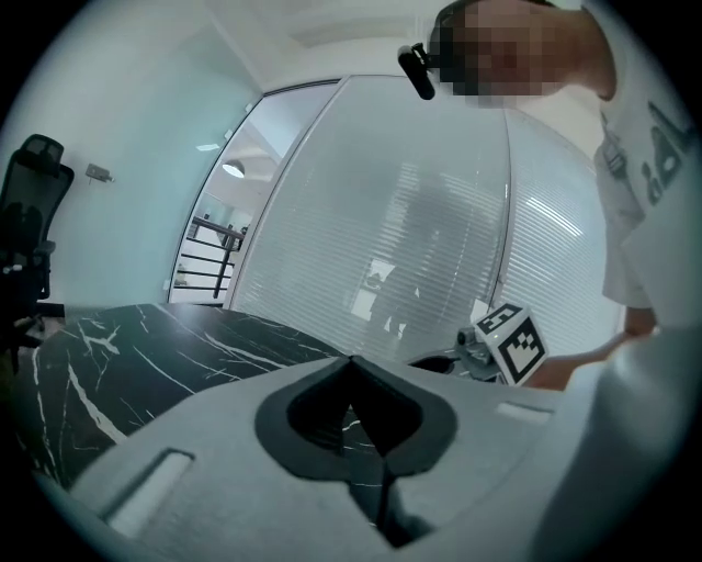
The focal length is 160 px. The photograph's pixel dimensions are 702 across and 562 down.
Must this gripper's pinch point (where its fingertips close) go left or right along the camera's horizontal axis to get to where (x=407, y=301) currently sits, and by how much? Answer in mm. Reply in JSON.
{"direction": "right", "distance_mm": 199}

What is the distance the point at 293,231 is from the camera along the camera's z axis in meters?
0.720

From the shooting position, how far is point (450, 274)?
55.9 centimetres

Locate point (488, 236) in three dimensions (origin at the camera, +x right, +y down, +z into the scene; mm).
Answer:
(539, -168, 530)

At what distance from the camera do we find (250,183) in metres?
2.754

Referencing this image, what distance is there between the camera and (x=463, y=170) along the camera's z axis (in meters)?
0.562

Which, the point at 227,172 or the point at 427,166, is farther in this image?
the point at 227,172

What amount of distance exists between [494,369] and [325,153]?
3.246 feet

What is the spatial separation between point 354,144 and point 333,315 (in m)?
0.818

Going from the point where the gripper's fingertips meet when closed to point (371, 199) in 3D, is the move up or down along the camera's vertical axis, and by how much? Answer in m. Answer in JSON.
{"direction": "up", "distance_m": 0.387}

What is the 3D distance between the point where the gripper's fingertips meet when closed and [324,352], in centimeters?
48.5

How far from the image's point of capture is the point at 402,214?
2.015 feet

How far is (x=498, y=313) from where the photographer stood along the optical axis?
0.176 metres

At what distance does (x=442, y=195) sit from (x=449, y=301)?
1.380ft

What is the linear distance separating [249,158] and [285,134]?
5.842ft

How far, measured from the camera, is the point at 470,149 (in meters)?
0.556

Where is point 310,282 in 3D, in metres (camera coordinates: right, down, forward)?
(-0.168, 0.014, 0.681)

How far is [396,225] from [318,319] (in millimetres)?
490

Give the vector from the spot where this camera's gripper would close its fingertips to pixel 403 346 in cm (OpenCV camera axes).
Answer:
(18.6, 19.7, 46.9)

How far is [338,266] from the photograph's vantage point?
658mm

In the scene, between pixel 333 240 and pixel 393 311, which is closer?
pixel 393 311

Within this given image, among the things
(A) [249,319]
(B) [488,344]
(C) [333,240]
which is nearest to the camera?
(B) [488,344]

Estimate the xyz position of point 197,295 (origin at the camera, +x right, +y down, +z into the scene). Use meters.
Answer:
(-1.775, 0.191, 1.512)

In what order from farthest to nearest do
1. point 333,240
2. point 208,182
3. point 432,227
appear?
1. point 208,182
2. point 333,240
3. point 432,227

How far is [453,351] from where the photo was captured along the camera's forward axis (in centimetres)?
21.7

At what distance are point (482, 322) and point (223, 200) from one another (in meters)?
4.143

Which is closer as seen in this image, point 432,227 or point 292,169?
point 432,227
